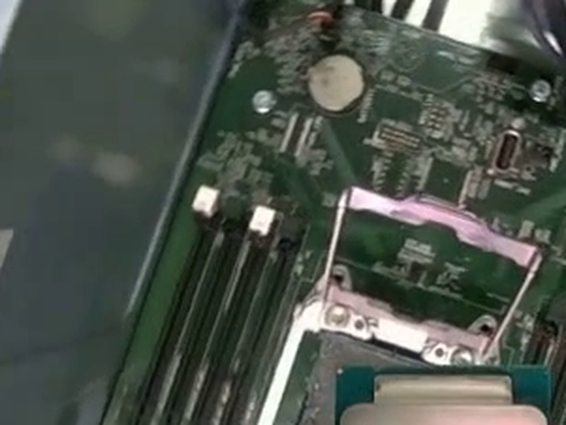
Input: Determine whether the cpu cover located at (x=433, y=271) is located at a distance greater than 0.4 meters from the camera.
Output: Nope
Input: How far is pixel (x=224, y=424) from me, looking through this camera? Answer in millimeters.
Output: 271 millimeters, roughly.
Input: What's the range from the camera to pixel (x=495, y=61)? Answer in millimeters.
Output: Maybe 259 millimeters.
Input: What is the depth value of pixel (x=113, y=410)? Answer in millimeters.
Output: Approximately 280 millimeters.
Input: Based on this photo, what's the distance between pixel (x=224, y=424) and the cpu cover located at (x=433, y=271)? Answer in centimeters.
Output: Roughly 9.0 centimeters in a straight line.
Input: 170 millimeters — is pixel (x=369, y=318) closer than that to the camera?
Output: Nope
